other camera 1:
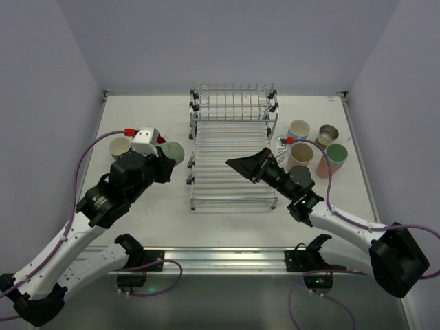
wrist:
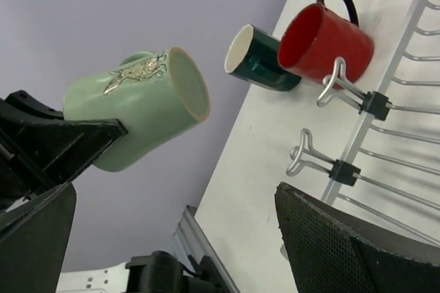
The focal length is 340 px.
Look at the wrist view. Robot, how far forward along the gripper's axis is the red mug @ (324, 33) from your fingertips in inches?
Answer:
11 inches
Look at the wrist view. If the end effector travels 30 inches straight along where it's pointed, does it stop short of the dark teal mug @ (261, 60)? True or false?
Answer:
false
